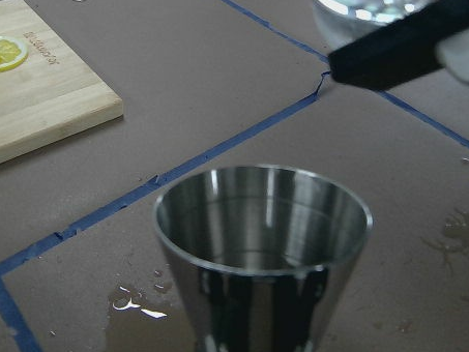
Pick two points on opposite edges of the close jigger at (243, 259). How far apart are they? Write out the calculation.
Physical size ≈ 4.0 cm
Edge pixels: (168, 259), (355, 259)
Apparent size = 355 − 168 = 187 px
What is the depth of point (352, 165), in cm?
41.7
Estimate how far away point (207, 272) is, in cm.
9.4
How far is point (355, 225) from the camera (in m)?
0.118
